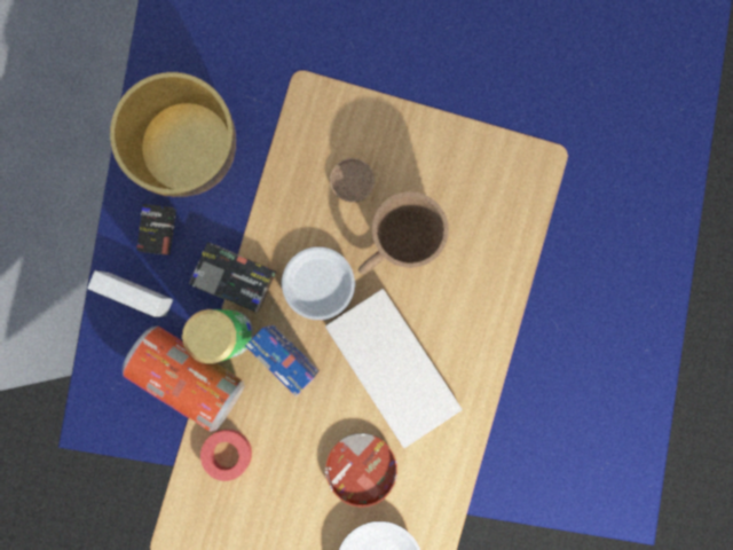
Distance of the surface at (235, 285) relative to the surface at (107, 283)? 140 millimetres
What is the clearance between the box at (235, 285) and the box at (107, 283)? 31 millimetres
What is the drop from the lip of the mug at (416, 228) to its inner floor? 77 millimetres
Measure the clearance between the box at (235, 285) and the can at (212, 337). 8 millimetres
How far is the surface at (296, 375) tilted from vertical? 90 degrees
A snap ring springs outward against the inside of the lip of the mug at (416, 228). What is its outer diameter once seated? 72 millimetres
